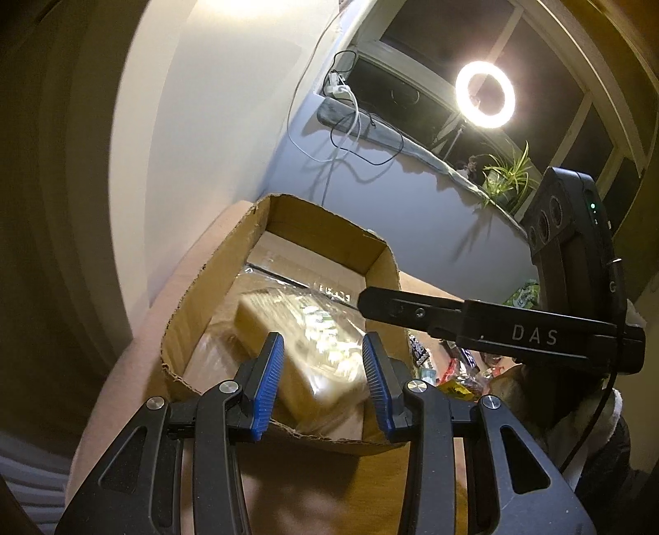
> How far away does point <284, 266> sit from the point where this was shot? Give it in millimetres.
294 millimetres from the camera.
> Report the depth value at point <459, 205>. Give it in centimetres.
Close to 74.2 centimetres.
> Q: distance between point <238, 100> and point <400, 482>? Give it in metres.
It's about 0.390 metres.
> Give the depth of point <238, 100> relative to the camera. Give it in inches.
Estimated at 7.9 inches.
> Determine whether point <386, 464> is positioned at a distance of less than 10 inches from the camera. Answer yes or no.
yes
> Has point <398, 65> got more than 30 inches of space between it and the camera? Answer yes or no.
yes
